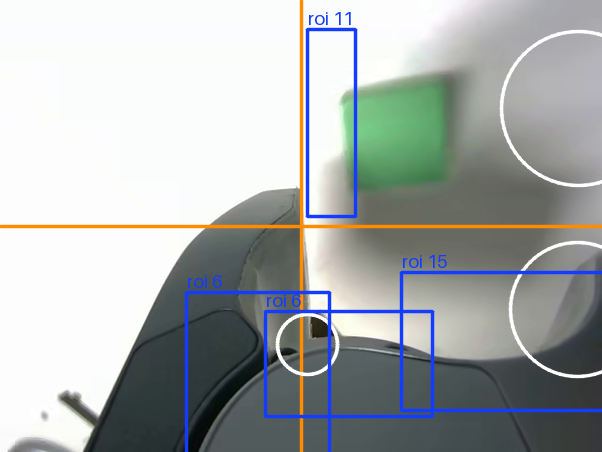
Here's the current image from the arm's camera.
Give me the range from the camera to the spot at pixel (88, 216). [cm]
Maybe 24.7 centimetres.
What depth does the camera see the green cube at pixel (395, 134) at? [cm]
Roughly 15.8 centimetres from the viewpoint.
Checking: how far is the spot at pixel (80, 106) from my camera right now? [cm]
Approximately 21.1 centimetres.
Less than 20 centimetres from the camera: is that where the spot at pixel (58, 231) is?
No.
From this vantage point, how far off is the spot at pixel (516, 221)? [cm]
Roughly 19.3 centimetres.
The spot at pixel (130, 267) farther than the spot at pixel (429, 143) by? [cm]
Around 10.4 centimetres deeper.
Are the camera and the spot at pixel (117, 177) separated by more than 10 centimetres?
Yes.
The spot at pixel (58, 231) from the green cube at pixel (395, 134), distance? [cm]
My estimate is 23.9 centimetres.
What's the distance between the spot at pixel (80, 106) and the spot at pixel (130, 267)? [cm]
My estimate is 11.1 centimetres.
